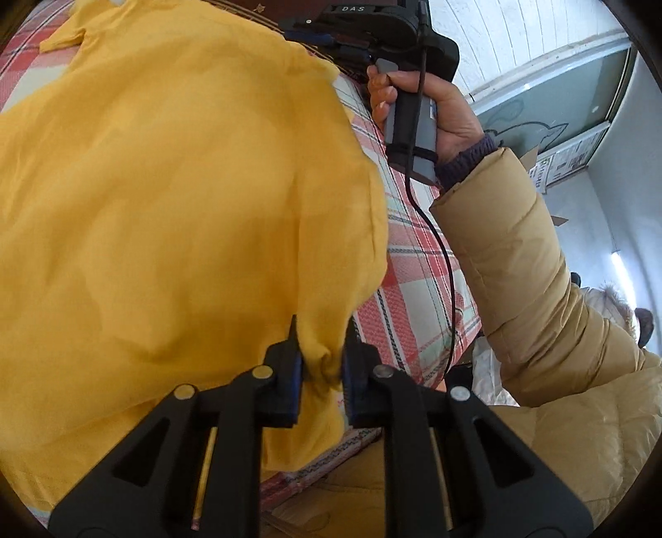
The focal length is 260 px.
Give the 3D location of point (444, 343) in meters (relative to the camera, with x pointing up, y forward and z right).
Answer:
(-0.096, 0.277, 0.150)

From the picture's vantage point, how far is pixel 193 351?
0.103 metres

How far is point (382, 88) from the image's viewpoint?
0.189 meters

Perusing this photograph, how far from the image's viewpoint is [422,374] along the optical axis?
0.739 feet

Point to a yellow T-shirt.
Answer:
(173, 198)

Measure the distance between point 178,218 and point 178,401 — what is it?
0.278ft

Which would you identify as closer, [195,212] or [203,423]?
[203,423]

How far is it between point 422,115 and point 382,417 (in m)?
0.226

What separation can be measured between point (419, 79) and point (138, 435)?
0.284m

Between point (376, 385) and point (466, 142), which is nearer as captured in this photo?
point (376, 385)

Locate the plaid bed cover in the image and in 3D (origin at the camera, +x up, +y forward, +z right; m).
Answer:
[413, 289], at (-0.027, 0.264, 0.099)

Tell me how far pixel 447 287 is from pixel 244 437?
0.346 m

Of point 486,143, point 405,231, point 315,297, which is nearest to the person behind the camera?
point 315,297

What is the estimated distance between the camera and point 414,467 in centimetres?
4.1

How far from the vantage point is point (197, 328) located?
0.107 meters

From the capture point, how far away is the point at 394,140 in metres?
0.197

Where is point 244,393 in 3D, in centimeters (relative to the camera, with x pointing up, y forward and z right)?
(-3.9, 6.7, -2.4)

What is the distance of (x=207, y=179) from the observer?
12.1cm

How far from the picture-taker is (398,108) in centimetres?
19.1
